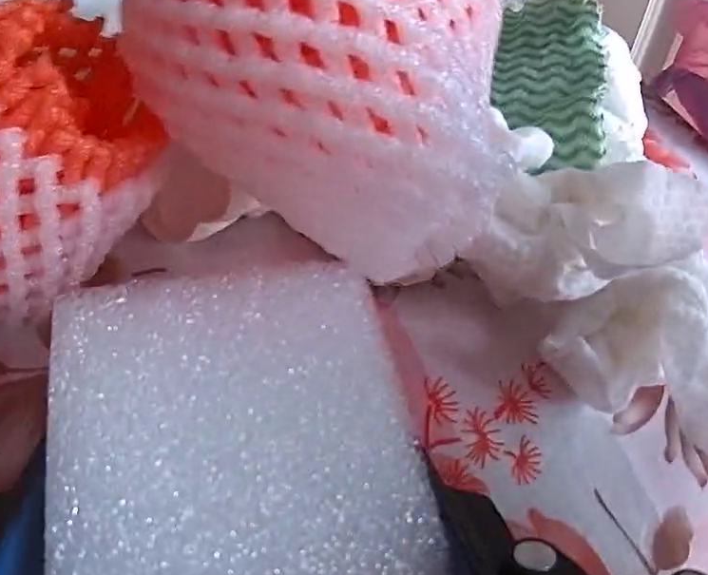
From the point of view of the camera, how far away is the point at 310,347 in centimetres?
10.7

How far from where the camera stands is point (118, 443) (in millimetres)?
88

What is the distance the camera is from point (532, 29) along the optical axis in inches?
8.50

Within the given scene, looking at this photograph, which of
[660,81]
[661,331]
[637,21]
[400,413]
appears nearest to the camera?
[400,413]

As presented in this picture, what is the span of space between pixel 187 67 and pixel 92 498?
7.7 cm

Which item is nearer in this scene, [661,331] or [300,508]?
[300,508]

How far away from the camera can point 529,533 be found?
0.142m

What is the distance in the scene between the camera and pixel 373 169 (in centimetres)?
10.4

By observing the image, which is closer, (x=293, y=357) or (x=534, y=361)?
(x=293, y=357)

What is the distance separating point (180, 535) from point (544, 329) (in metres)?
0.137

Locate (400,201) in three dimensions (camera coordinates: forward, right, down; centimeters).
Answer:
(10.9, 0.9, -1.6)

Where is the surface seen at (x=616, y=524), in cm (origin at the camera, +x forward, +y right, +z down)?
(14.8, 7.9, 6.6)

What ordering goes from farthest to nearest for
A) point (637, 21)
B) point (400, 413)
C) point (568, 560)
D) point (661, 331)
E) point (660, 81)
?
1. point (637, 21)
2. point (660, 81)
3. point (661, 331)
4. point (400, 413)
5. point (568, 560)

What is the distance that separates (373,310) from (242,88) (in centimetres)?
4.9

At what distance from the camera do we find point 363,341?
110 mm

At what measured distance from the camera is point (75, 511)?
80 millimetres

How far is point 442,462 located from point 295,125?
97mm

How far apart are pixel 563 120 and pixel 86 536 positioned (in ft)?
0.614

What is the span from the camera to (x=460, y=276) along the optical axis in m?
0.198

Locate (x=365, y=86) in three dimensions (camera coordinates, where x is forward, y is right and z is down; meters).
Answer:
(0.095, 0.003, -0.033)

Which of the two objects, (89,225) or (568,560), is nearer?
(568,560)

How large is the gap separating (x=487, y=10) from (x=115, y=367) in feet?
0.330

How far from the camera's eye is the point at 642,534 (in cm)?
14.7
